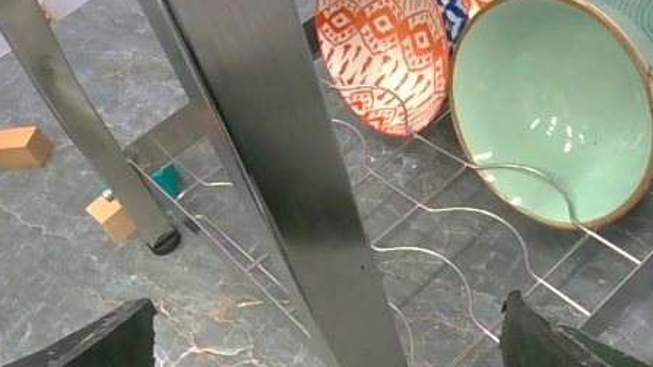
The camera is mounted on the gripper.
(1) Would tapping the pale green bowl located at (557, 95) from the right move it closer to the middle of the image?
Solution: Yes
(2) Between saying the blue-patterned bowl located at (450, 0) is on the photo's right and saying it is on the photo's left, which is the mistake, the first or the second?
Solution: The second
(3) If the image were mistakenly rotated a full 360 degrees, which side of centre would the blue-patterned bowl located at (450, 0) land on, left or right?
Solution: Right
